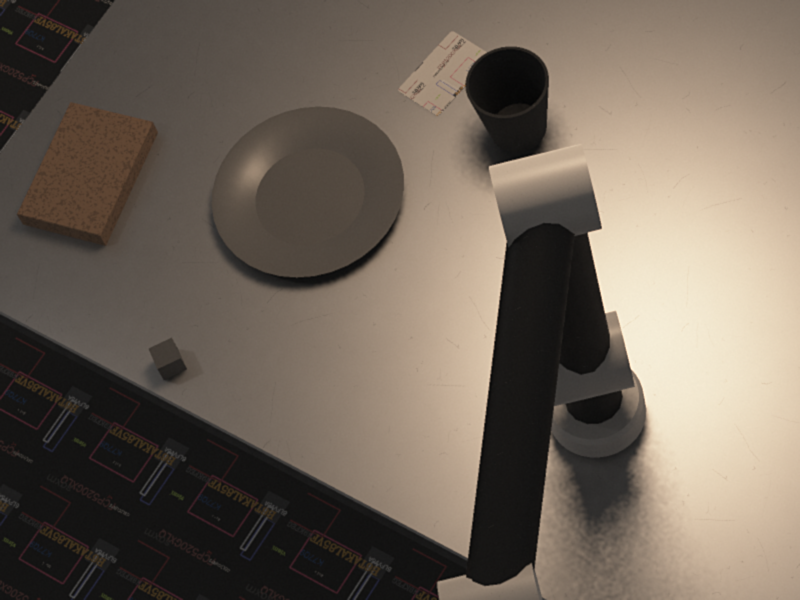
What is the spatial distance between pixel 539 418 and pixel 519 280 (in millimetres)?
108

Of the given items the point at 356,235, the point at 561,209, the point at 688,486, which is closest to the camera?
the point at 561,209

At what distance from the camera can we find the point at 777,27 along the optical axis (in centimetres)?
251.0

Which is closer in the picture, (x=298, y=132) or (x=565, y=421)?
(x=565, y=421)

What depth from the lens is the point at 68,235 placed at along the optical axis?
253.5 centimetres

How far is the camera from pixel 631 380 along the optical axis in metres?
2.226

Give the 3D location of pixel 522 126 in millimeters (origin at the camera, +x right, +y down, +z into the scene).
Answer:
(117, -166, 2439)

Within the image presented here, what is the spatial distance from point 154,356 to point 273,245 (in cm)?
16.3

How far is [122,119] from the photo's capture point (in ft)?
8.415

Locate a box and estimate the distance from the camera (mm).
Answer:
(87, 173), 2542 mm

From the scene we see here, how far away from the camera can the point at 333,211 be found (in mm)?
2494

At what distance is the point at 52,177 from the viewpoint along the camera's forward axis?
8.355ft

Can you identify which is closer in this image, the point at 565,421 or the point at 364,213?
the point at 565,421

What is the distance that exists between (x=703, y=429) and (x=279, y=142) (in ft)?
1.725

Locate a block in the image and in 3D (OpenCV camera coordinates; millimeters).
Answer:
(167, 358), at (-221, 56, 2426)

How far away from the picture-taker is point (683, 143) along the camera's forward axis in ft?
8.096

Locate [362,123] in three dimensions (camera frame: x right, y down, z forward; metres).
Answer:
(-0.037, -0.174, 2.523)

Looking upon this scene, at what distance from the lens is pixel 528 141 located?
2.476 meters

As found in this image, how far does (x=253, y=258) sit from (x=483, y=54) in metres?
0.315
